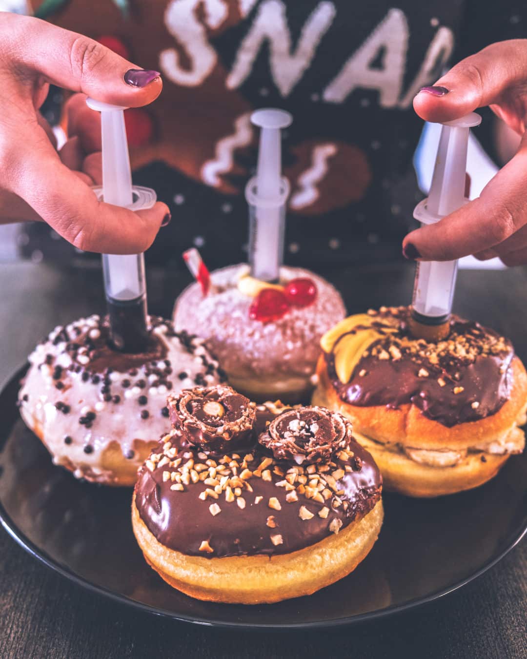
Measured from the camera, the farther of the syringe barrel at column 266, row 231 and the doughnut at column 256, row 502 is the syringe barrel.
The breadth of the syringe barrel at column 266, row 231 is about 1.6 cm.
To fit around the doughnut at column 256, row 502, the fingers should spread 8.5 cm.
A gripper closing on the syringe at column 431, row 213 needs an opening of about 2.2 cm.
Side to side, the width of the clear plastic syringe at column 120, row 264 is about 2.7 cm.
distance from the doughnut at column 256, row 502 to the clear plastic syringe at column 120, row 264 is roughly 10.6 cm
